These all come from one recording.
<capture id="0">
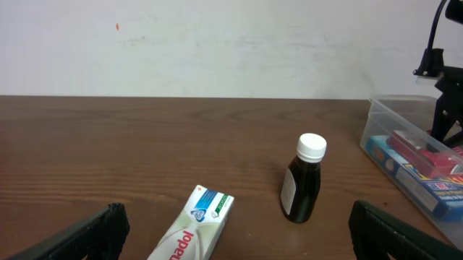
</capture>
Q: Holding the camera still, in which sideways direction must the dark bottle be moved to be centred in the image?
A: Left.
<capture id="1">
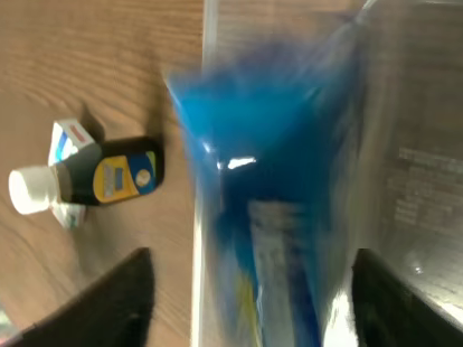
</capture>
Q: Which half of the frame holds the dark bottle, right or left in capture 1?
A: Left.
